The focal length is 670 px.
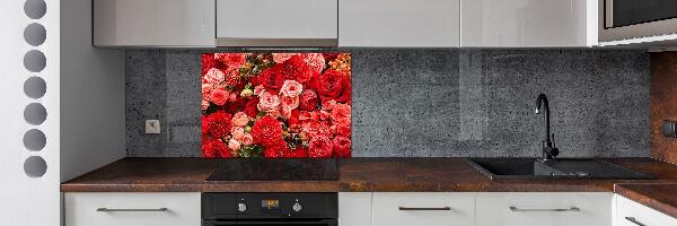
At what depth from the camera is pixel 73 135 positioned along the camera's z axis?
2477mm

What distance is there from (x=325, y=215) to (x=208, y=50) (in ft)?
3.46

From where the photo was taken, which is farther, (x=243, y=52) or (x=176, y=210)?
(x=243, y=52)

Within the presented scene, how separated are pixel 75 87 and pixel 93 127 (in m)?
0.24

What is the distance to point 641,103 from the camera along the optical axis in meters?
3.04

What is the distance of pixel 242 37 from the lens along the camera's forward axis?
2.64m

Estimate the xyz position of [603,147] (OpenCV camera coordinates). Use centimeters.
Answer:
(120, 16, 305)

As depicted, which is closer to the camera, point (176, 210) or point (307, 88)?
point (176, 210)

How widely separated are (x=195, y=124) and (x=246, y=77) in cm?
32

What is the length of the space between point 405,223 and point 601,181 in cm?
70

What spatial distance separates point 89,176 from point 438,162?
4.62ft

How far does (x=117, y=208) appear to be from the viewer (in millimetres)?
2359

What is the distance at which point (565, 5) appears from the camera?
2.66 m

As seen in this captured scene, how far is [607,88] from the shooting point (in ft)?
9.96

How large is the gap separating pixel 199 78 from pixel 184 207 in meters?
0.83

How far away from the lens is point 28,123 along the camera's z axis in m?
2.38

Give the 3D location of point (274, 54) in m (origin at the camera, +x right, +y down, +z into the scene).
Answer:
(-0.28, -0.26, 3.00)

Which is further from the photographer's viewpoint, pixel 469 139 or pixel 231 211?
pixel 469 139

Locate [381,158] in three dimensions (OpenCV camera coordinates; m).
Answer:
(0.19, 0.20, 3.01)

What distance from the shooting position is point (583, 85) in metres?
3.04

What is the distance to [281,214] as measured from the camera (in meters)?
2.35
